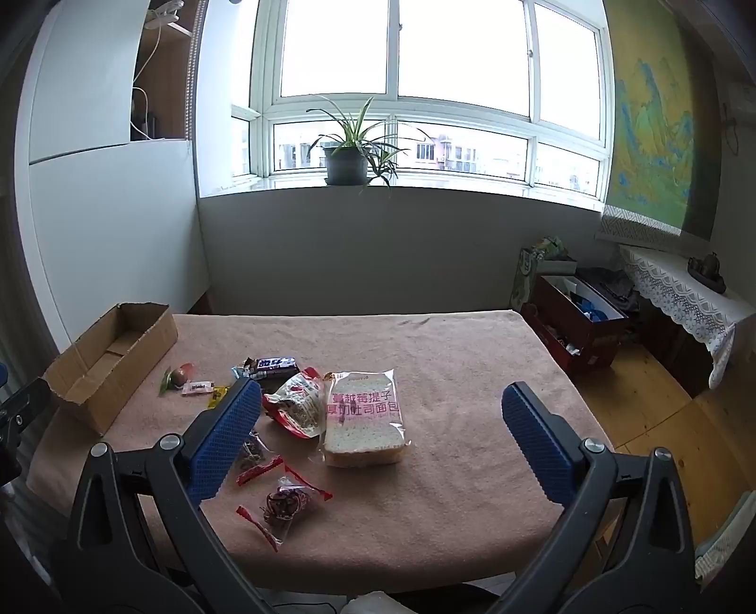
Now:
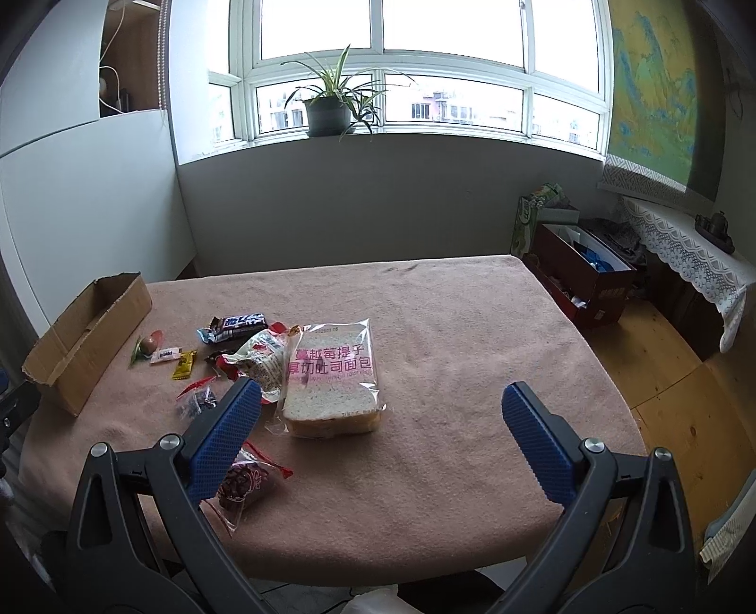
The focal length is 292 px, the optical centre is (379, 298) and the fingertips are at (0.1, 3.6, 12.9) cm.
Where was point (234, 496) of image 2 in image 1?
[283, 515]
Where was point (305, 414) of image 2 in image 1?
[344, 448]
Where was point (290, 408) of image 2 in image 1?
[330, 442]
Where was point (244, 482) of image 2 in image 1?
[293, 504]
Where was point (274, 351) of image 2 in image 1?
[309, 393]
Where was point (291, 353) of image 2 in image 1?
[326, 396]
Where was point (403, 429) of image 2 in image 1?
[423, 460]
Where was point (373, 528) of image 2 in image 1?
[400, 539]
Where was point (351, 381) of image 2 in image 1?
[381, 422]
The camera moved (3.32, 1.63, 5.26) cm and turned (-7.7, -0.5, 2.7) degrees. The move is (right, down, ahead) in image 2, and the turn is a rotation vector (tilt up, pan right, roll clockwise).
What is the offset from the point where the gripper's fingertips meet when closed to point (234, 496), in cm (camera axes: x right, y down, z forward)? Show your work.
Same point in image 1: (283, 515)
Lens distortion: too large to triangulate
Estimated depth ≈ 15.2 cm
Right of the camera ≈ -10.3 cm
Down from the camera ≈ 14.0 cm
Offset = (right, down, depth) - fingertips = (-10.3, 14.0, 15.2) - (0.1, 3.6, 12.9) = (-10.4, 10.4, 2.3) cm
Would closing now pinch that exact spot? no
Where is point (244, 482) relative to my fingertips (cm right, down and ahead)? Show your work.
Same point in image 1: (293, 504)
Lens distortion: too large to triangulate
Estimated depth ≈ 16.1 cm
Right of the camera ≈ -9.6 cm
Down from the camera ≈ 13.2 cm
Offset = (right, down, depth) - fingertips = (-9.6, 13.2, 16.1) - (0.1, 3.6, 12.9) = (-9.7, 9.6, 3.2) cm
Would closing now pinch that exact spot? no
